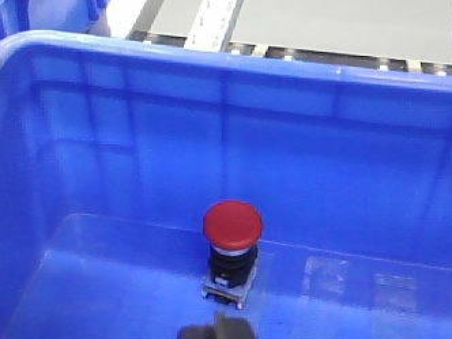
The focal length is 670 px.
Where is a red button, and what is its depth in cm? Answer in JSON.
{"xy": [232, 222], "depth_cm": 42.6}
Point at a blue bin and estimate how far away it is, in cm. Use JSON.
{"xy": [444, 307], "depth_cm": 46.8}
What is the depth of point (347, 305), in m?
0.470
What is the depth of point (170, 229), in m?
0.521
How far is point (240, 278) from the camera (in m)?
0.454
